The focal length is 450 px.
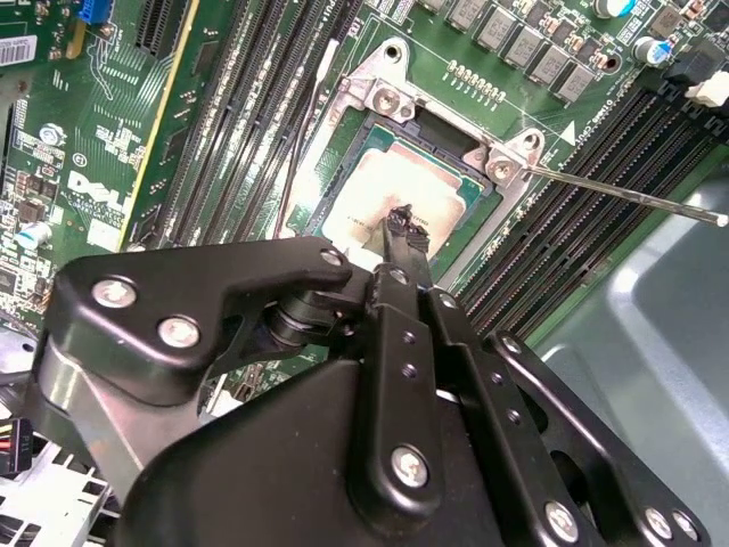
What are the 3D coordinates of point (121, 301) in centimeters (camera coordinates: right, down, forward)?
(-3.7, 0.5, 6.8)

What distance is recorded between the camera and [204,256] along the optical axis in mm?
89

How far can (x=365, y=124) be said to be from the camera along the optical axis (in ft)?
0.501

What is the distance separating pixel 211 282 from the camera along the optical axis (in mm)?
83

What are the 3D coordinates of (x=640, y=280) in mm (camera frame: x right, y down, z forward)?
(107, 4, 173)

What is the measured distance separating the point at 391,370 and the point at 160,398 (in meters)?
0.038

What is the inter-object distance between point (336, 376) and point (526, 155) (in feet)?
0.375

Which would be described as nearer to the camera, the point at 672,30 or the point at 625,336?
the point at 672,30

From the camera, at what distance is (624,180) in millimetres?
161

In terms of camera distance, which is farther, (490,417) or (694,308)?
(694,308)

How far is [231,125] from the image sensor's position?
0.155 m

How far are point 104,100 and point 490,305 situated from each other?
16.5 cm

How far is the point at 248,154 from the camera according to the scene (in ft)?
0.525

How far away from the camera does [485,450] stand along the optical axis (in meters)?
0.080

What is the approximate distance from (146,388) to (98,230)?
14.3 centimetres

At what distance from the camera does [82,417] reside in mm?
65

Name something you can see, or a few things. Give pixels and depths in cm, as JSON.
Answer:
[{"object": "thin locking lever", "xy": [627, 195], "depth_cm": 11.4}, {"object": "cpu", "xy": [386, 184], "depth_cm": 15.9}]

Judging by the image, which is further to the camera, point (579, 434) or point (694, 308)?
point (694, 308)
